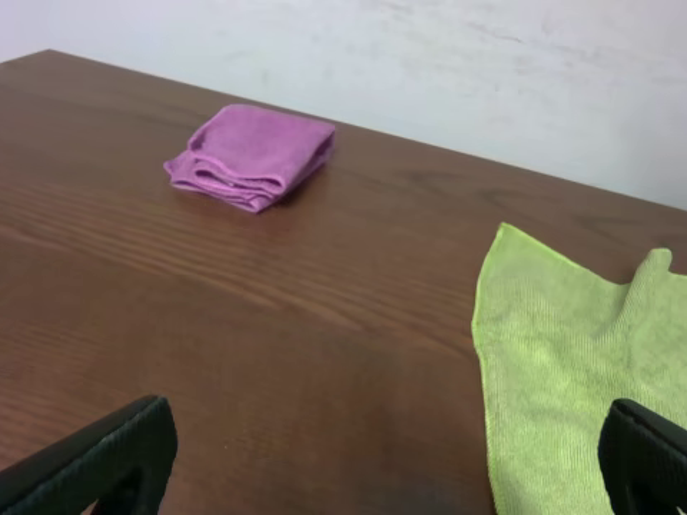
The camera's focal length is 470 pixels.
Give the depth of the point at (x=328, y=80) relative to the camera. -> about 63.1 cm
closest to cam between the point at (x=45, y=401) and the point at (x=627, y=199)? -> the point at (x=45, y=401)
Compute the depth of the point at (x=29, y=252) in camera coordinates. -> about 35.6 cm
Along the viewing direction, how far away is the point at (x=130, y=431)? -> about 8.3 cm
